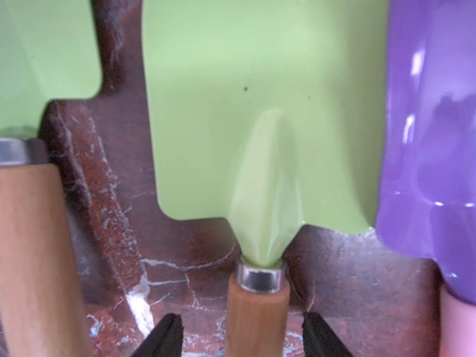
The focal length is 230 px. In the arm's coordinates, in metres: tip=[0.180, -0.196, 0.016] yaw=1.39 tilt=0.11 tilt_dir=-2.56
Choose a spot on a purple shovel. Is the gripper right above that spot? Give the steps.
Purple shovel: at (473, 187)
Going straight down, the gripper lands at: (240, 324)
Offset right in the picture ≈ 0.066 m
Offset up in the picture ≈ 0.060 m
Picture right, in the arm's axes = (cos(yaw), sin(yaw)) = (cos(1.39), sin(1.39)) = (0.180, 0.984)
Picture up, in the arm's axes = (-sin(yaw), cos(yaw)) = (-0.984, 0.180)
Move = offset right · picture right + offset up · picture up = 0.066 · (0.180, 0.984) + 0.060 · (-0.984, 0.180) = (-0.047, 0.076) m
New position = tip + move = (0.180, -0.196) + (-0.047, 0.076) = (0.133, -0.120) m
Distance to move = √((-0.047)² + 0.076²) = 0.089 m
Lined up (within 0.02 m)? 0.089 ≥ 0.02, so no
